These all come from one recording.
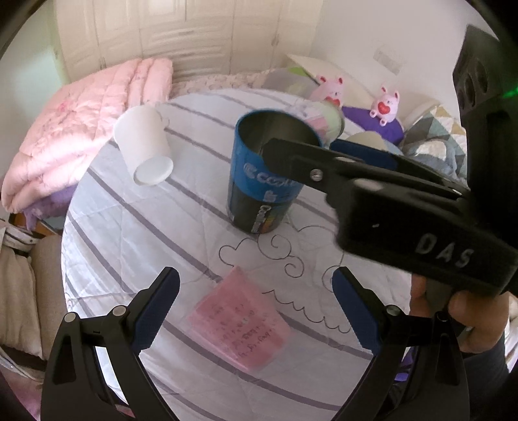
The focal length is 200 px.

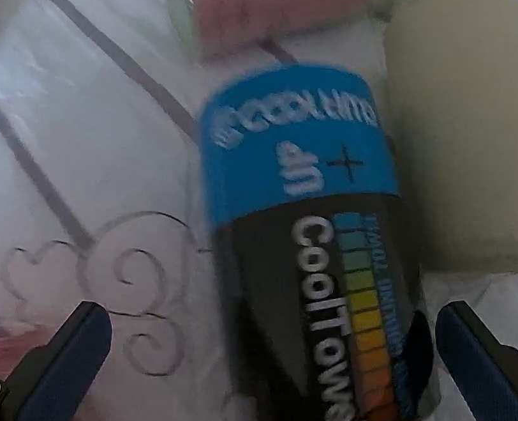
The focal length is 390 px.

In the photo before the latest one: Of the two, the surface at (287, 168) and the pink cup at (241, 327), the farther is the pink cup at (241, 327).
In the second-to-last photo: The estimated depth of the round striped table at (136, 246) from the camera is 18.3 cm.
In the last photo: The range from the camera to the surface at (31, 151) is 16.0 cm.
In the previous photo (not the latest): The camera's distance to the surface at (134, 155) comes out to 18.2 cm.
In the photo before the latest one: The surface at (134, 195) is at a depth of 21.1 cm.
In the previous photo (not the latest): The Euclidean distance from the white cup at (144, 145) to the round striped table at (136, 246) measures 10.8 cm.
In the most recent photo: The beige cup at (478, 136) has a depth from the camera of 11.2 cm.
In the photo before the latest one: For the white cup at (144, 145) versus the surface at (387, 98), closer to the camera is the white cup at (144, 145).
